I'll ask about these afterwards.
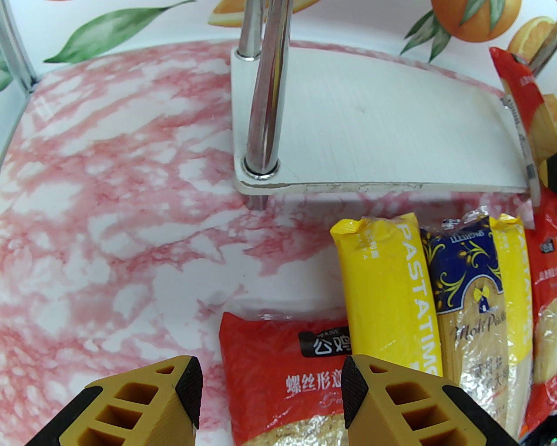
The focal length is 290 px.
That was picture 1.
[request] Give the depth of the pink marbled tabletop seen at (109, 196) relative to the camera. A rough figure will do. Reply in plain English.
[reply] That's 27 cm.
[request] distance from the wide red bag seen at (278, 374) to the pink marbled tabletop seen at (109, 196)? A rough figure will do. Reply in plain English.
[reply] The distance is about 24 cm.
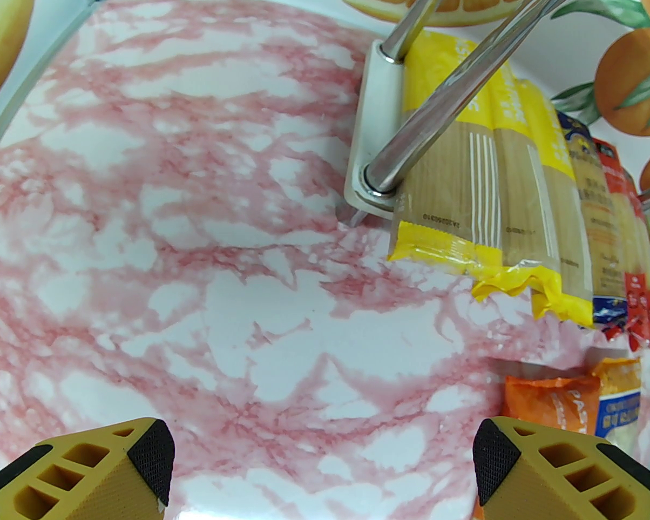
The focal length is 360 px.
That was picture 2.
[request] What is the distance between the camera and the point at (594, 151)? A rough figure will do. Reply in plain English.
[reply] I'd estimate 34 cm.
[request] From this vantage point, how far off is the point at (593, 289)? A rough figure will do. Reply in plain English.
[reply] Somewhere near 28 cm.
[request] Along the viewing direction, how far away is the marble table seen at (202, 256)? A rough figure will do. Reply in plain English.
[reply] Looks like 27 cm.
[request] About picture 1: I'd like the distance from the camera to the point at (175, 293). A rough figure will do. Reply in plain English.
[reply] Its depth is about 25 cm.
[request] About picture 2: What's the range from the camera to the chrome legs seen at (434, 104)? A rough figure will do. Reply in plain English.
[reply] 17 cm.
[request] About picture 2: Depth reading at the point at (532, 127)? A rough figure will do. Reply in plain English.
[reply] Maybe 31 cm.
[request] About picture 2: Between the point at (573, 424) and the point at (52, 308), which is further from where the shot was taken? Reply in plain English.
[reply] It's the point at (573, 424).
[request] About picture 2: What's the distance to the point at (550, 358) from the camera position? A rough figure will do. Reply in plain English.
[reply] It's roughly 35 cm from the lens.
